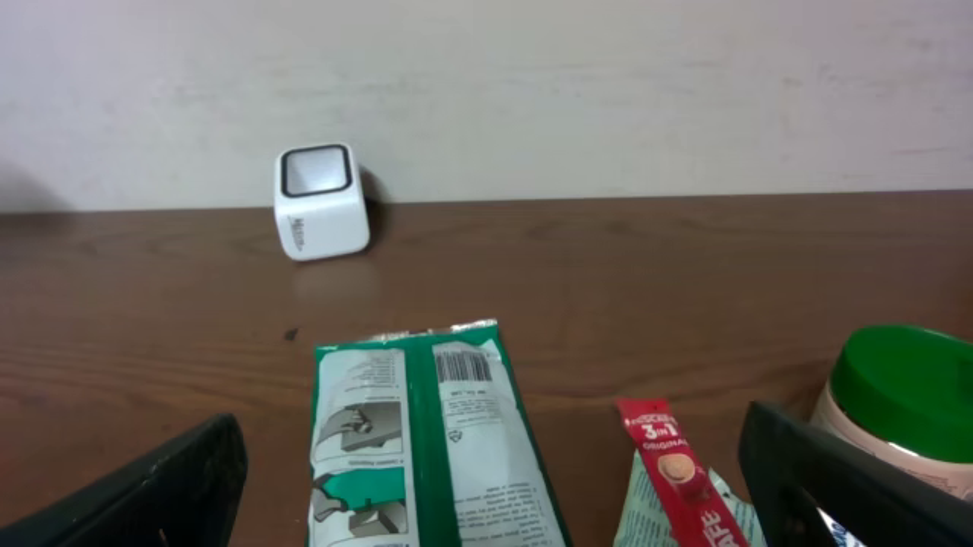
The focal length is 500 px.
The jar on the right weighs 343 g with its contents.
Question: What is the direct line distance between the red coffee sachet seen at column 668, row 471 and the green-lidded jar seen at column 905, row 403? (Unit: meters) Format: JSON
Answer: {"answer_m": 0.103}

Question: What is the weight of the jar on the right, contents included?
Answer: 343 g

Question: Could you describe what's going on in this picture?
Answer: Several items sit on a brown wood-grain surface against a pale wall, including a small white object, a couple of packets, a slim stick sachet and a jar. Two dark gripper fingers reach in from the lower left and right.

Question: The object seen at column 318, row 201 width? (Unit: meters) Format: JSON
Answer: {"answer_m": 0.086}

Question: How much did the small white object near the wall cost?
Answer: I can't tell its price from the photo.

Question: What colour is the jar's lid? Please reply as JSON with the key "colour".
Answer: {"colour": "green"}

